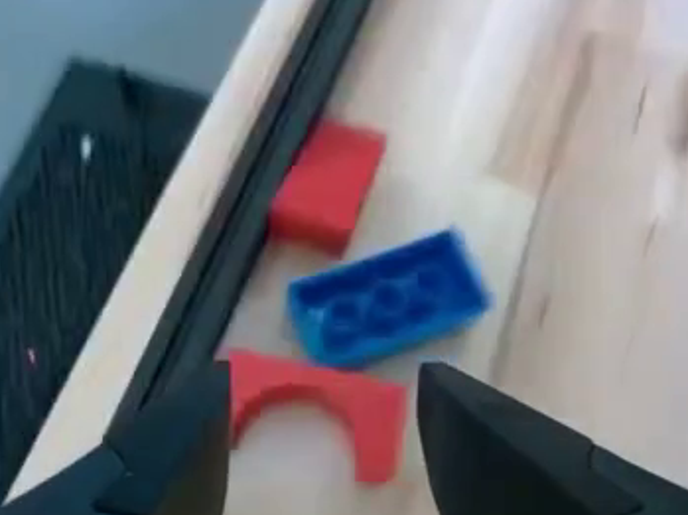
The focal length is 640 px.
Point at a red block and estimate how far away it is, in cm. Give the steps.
Position in the image: (326, 184)
Edges: (288, 171), (363, 200)
Apparent size = √((363 - 288)² + (200 - 171)²) = 80 px
Real size ≈ 3.0 cm
Distance from the camera = focal length · real size / apparent size = 640 · 3.0 / 80 = 24.0 cm
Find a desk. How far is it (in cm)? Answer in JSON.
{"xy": [655, 170], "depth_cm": 26.2}
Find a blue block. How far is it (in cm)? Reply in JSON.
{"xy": [389, 298], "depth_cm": 22.5}
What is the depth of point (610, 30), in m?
0.288
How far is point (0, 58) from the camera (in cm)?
133.6
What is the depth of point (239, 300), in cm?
24.2
